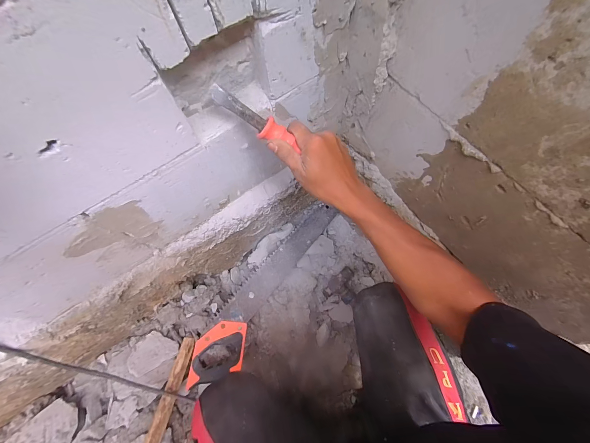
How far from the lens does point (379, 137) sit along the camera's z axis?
47.8 cm

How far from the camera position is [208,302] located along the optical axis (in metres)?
0.662

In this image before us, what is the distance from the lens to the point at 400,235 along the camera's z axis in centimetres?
36.3

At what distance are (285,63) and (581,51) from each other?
0.287 m

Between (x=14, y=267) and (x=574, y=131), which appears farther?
(x=14, y=267)

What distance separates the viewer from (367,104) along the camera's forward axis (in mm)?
447

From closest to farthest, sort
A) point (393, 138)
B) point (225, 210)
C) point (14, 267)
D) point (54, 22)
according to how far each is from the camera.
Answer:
point (54, 22) → point (14, 267) → point (393, 138) → point (225, 210)

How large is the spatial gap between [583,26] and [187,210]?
505 mm

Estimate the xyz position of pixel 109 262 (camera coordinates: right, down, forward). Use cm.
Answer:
(-31.0, 6.9, 44.8)

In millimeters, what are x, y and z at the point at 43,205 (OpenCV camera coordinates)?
(-283, -18, 300)

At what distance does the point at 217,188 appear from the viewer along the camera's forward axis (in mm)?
472

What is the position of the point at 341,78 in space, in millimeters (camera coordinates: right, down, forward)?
(76, -236, 440)

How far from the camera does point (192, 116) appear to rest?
0.369 metres

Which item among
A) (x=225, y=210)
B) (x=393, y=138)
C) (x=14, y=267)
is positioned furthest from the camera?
(x=225, y=210)

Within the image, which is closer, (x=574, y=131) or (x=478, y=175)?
(x=574, y=131)

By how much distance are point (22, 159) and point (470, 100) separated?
468 mm

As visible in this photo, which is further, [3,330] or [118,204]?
[3,330]

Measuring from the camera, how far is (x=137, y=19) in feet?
0.727

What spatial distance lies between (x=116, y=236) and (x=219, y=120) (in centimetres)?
23.6

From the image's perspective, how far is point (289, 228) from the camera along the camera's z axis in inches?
29.04

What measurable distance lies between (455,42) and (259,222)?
0.468 m

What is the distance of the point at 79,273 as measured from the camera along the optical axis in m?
0.425

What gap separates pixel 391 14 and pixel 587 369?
0.417 meters
